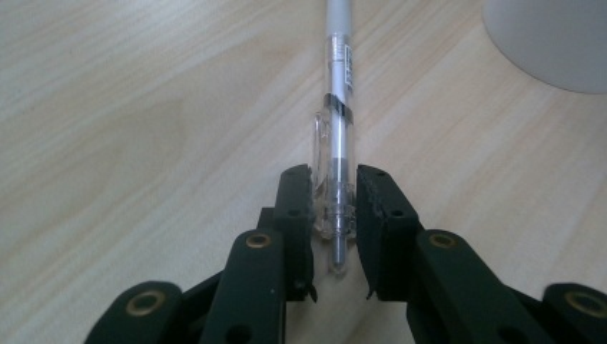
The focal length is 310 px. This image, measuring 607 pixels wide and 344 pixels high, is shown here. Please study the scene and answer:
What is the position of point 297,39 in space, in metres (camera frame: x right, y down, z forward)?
(-0.003, -0.063, 0.147)

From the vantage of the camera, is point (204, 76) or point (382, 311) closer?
point (382, 311)

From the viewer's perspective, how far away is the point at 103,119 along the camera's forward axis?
126 millimetres

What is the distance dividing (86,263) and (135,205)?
2.4 cm

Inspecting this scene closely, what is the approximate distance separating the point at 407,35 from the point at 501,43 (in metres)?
0.044

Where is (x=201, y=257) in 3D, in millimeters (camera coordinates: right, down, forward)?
(-36, 30, 108)

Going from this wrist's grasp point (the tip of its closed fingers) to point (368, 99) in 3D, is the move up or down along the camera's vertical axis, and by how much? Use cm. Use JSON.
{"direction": "up", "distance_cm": 3.9}

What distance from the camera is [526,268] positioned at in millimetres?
111

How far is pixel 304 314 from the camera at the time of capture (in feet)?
0.337

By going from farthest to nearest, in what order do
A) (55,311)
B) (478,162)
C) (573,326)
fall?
(478,162) → (55,311) → (573,326)

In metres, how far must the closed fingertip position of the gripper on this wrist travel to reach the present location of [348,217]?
0.022

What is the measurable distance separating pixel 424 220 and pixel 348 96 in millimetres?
58

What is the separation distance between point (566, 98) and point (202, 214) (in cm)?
16.8

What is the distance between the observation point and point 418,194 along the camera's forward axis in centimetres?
12.1

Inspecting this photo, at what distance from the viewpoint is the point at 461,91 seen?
0.461ft

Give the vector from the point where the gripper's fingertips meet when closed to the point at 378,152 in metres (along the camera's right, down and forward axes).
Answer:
(0.021, -0.015, 0.013)

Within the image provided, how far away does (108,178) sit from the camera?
0.384ft

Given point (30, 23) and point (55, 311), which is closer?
point (55, 311)

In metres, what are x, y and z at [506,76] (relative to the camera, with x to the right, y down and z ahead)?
(0.095, -0.045, 0.145)

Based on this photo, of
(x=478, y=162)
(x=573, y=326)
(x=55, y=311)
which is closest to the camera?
(x=573, y=326)

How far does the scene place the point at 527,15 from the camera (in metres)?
0.132

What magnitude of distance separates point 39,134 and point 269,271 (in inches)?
4.77

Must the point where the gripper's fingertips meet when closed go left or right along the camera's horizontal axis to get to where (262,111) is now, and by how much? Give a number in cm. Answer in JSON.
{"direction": "left", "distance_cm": 2.7}

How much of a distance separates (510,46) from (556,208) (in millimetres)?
77

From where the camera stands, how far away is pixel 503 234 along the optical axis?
0.116 meters

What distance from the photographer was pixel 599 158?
13.0cm

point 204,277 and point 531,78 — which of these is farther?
point 531,78
